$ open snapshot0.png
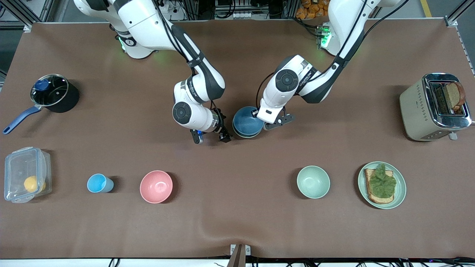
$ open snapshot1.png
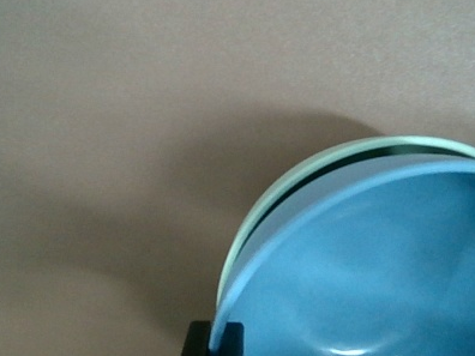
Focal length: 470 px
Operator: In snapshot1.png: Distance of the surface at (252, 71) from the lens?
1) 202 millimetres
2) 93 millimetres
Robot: 1) 202 millimetres
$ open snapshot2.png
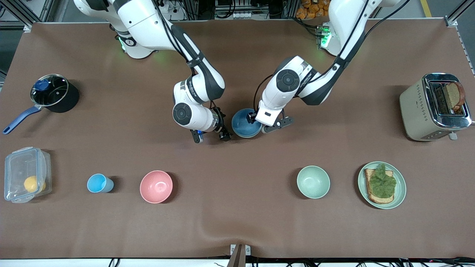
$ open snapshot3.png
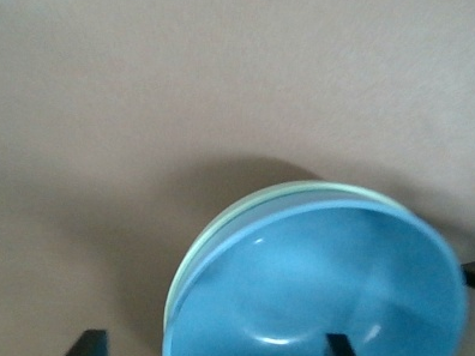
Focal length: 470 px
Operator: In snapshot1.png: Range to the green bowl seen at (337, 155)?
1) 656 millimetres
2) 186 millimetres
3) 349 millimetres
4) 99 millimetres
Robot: 2) 186 millimetres
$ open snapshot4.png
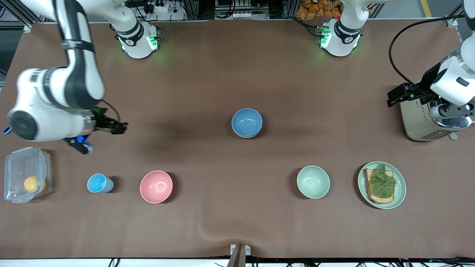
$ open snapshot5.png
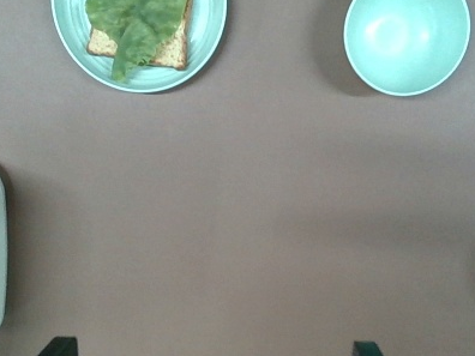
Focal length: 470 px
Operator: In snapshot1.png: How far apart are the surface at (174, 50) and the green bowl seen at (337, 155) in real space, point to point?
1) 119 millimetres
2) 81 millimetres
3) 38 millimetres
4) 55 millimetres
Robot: 2) 81 millimetres
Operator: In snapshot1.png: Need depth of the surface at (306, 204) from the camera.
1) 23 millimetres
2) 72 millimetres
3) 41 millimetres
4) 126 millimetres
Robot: 4) 126 millimetres
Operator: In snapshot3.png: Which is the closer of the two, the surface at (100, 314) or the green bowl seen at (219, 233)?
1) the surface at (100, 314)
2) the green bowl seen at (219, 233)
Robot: 2) the green bowl seen at (219, 233)
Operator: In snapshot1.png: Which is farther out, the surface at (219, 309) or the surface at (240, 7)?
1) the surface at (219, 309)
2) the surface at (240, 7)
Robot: 2) the surface at (240, 7)
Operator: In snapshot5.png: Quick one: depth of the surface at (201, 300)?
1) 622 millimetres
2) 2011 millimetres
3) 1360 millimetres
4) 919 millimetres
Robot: 1) 622 millimetres
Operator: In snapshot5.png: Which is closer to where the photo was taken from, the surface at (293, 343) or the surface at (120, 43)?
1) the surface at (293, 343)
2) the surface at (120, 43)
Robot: 2) the surface at (120, 43)
